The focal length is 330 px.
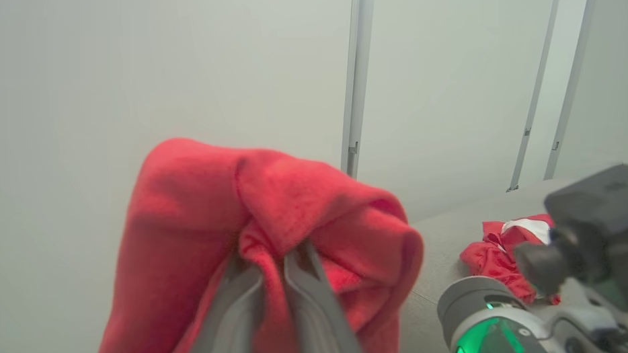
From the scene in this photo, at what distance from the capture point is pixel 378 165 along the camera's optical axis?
1.051 meters

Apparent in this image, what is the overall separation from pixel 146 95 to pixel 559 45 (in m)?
1.531

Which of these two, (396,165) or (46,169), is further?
(396,165)

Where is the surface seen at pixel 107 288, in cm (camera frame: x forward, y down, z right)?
(61.3, 22.9, -42.3)

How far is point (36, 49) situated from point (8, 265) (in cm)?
36.8

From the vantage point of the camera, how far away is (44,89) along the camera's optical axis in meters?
0.490

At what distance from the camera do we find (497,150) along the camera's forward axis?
4.762 feet

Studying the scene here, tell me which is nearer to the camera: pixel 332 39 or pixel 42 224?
pixel 42 224

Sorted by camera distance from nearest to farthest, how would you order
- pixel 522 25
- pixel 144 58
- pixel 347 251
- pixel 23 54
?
pixel 347 251, pixel 23 54, pixel 144 58, pixel 522 25

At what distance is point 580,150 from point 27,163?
68.68 inches

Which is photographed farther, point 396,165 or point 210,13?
point 396,165

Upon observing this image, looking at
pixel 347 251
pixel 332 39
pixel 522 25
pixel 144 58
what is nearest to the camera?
pixel 347 251

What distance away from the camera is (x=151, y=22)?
22.62 inches

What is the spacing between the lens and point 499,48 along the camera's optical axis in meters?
1.264

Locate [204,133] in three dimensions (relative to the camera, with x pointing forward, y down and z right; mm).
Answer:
(679, -90, -228)

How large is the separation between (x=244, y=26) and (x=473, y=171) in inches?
42.65

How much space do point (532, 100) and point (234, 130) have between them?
54.08 inches

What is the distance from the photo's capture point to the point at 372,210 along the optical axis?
3.86 inches

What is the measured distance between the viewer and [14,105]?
18.43 inches

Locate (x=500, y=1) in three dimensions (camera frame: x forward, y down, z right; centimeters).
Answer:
(119.1, -58.3, 62.1)

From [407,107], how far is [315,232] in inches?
40.62

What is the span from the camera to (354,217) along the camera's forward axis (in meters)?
0.095

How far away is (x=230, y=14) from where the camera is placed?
0.663 meters
